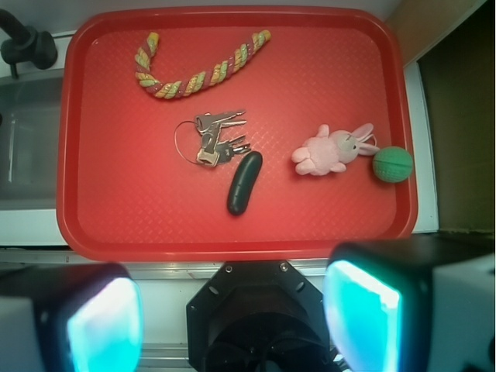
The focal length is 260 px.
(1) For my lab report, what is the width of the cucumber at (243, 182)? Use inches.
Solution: About 0.9 inches
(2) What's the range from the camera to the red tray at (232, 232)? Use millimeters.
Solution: About 288 millimeters
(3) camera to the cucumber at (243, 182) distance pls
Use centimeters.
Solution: About 27.3 centimeters
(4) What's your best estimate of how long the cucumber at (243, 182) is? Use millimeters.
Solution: About 71 millimeters
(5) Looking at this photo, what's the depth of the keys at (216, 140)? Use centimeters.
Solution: About 28.5 centimeters
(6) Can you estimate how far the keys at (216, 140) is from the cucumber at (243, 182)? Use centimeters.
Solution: About 5.7 centimeters
